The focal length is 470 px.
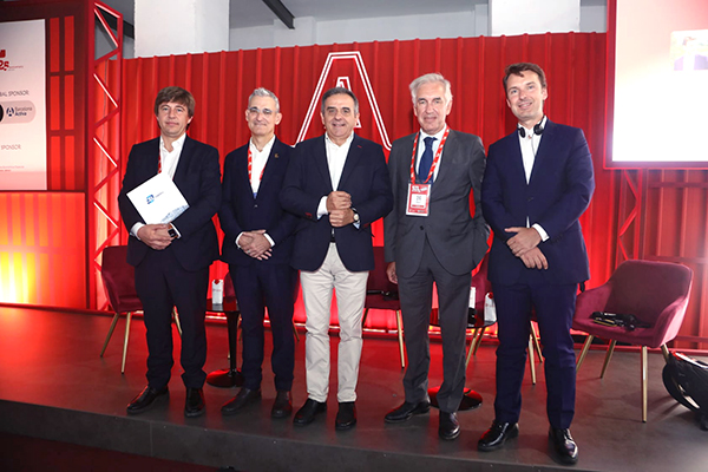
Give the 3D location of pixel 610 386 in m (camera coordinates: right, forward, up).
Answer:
(1.77, 3.22, -1.04)

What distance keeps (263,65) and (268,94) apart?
2.48 meters

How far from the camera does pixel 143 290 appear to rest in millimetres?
2584

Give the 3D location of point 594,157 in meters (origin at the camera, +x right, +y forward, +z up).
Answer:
(2.18, 4.23, 0.71)

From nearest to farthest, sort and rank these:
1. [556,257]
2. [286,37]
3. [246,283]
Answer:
[556,257] < [246,283] < [286,37]

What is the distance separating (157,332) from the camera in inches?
103

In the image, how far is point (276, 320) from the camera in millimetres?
2605

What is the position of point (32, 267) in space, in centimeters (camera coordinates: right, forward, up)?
(-384, 558, -37)

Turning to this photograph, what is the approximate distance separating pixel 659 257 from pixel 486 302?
186 cm

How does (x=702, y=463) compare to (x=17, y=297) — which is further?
(x=17, y=297)

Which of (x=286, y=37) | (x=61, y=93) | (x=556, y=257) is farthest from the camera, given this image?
(x=286, y=37)

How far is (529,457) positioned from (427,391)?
0.80 m

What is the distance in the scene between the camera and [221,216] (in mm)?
2658

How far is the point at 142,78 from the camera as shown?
5172 mm

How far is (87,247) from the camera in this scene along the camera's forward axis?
5.20 metres

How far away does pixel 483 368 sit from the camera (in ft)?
11.7

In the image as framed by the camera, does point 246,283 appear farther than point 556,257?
Yes

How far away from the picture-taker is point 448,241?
2346 millimetres

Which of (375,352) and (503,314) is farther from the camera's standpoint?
(375,352)

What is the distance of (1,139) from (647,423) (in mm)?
6616

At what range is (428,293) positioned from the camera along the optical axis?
8.16ft

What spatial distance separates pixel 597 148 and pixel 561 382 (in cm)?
282

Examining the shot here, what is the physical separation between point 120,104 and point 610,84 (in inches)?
194
